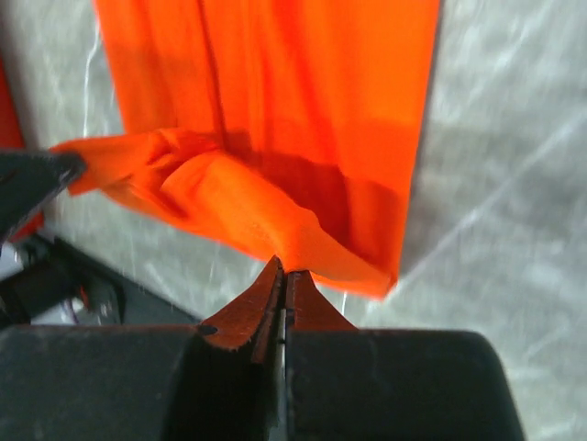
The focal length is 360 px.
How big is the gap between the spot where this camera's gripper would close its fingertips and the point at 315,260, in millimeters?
17

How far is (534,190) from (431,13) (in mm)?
94

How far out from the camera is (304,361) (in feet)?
0.105

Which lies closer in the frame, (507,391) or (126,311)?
(507,391)

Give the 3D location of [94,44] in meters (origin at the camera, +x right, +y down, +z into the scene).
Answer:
(-0.155, -0.131, 0.268)

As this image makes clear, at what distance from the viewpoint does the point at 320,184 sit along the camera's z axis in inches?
8.39

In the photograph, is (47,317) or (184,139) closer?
(184,139)

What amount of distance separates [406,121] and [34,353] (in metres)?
0.176

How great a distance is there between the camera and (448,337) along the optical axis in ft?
0.109

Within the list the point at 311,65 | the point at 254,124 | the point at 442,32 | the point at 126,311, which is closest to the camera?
the point at 442,32

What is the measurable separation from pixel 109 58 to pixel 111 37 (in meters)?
0.014

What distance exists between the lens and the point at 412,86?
172 mm

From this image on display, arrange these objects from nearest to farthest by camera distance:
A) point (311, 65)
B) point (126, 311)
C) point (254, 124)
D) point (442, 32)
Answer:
point (442, 32) → point (311, 65) → point (254, 124) → point (126, 311)

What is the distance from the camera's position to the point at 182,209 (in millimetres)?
224

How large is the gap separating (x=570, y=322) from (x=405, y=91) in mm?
147

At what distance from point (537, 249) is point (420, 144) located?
0.257ft

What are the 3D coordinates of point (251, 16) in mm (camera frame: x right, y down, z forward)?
(-26, -108, 193)

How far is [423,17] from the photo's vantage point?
158 millimetres

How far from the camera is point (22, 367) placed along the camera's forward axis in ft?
0.104

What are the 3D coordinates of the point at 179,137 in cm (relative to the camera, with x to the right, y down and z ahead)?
(-7.4, -4.9, 21.8)

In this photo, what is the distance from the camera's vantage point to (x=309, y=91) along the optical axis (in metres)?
0.195

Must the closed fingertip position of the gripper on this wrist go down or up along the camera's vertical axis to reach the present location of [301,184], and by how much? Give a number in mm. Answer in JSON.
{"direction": "up", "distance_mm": 39}

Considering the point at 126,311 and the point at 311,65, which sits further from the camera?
the point at 126,311

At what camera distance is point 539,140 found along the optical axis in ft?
0.526

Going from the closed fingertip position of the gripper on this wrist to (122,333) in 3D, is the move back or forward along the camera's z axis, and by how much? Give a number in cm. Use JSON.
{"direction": "back", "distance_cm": 11.6}

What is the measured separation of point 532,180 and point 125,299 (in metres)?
0.411

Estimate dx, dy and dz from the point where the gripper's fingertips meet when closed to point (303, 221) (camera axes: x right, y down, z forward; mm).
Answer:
(6, -17, 28)
